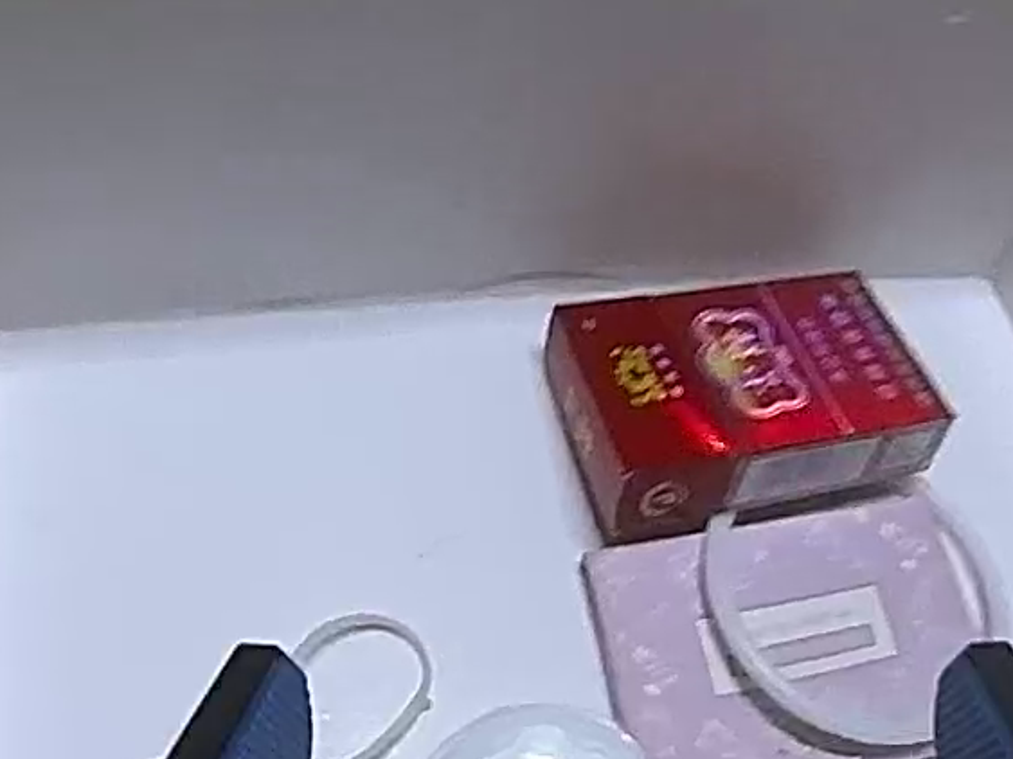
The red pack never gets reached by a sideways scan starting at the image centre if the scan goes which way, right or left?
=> Left
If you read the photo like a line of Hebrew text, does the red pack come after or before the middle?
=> Before
